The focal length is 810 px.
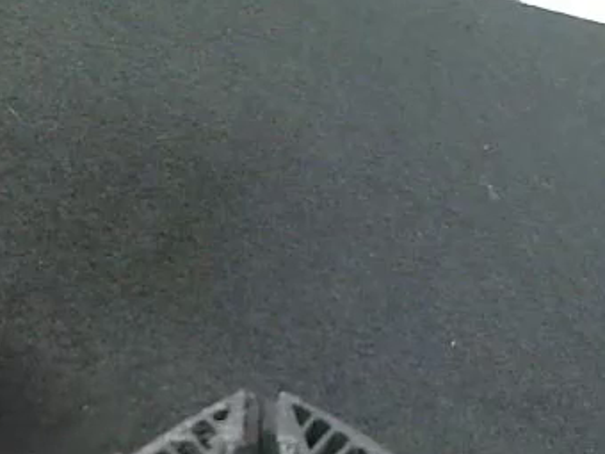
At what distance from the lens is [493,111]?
1.207ft

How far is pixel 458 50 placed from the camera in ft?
1.319

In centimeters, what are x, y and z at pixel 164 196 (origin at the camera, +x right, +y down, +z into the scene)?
(-4.8, -1.0, 28.2)

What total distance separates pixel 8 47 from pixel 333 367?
181 mm

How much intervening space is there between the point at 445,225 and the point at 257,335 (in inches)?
3.71

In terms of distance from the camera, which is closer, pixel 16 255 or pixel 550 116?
pixel 16 255

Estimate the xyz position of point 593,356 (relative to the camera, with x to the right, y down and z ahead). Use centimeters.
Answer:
(10.0, 4.5, 27.4)

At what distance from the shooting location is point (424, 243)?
29.5cm

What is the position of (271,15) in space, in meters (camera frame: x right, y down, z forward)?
(-0.014, -0.098, 0.383)

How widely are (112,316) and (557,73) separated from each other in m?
0.266

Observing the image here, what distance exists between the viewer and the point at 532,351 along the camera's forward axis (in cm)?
27.0

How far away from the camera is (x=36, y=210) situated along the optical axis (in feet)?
0.871

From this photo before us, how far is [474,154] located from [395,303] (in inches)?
3.88

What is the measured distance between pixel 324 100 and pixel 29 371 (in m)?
0.175

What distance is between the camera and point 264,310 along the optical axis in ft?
0.845

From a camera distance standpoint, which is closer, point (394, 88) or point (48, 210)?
point (48, 210)

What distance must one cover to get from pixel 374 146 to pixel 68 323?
147 mm

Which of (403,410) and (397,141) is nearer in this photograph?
(403,410)

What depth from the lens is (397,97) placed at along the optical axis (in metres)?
0.360

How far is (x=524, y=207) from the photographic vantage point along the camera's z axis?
1.060ft

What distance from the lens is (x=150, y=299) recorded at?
0.823 feet
